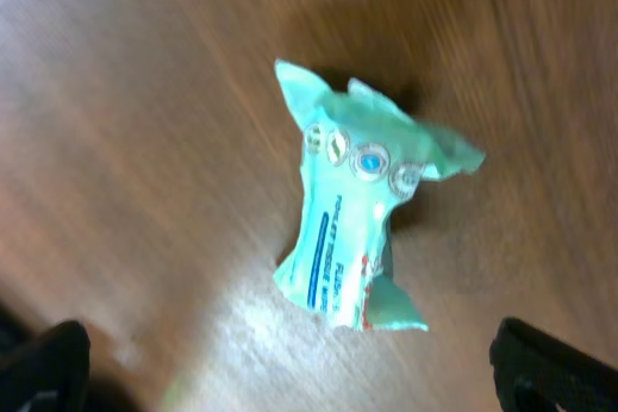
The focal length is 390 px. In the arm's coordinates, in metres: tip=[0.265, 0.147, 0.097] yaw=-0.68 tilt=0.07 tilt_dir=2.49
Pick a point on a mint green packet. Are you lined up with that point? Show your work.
Mint green packet: pixel (370, 151)
Where the gripper would land: (314, 212)
Error right in the picture ≈ 0.019 m
Error up in the picture ≈ 0.029 m
Picture right, in the arm's axes = (cos(yaw), sin(yaw)) = (cos(-0.68), sin(-0.68)) = (0.778, -0.629)
Picture up, in the arm's axes = (-sin(yaw), cos(yaw)) = (0.629, 0.778)
Move = error right * picture right + error up * picture up = 0.019 * (0.778, -0.629) + 0.029 * (0.629, 0.778) = (0.033, 0.011) m
New position = tip + move = (0.265, 0.147) + (0.033, 0.011) = (0.298, 0.158) m
Length of the move = sqrt(0.033^2 + 0.011^2) = 0.035 m
Lined up (within 0.02 m)? 0.035 >= 0.02, so no
